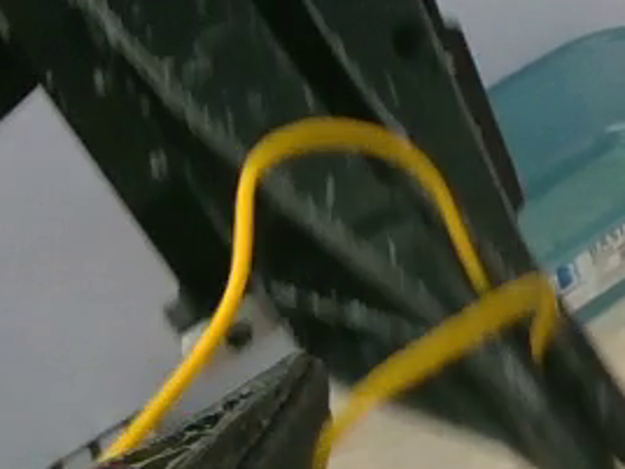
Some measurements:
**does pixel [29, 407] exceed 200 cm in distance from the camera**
no

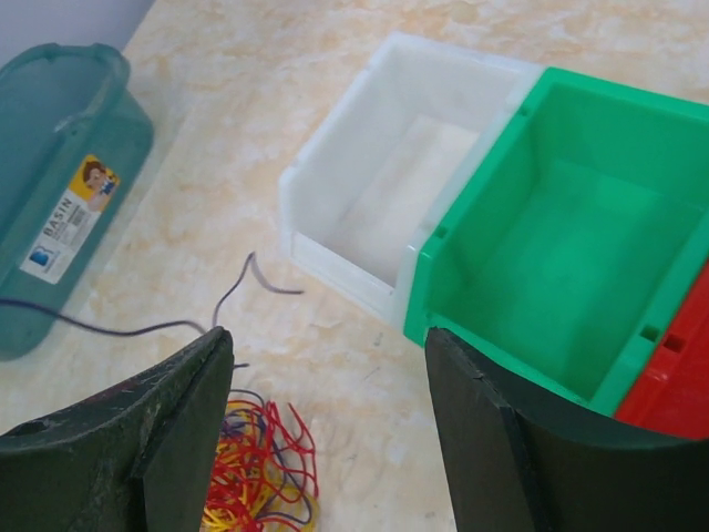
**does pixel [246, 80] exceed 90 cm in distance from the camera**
no

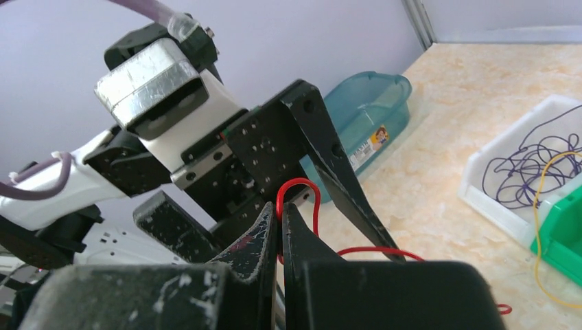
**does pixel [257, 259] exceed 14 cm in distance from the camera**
no

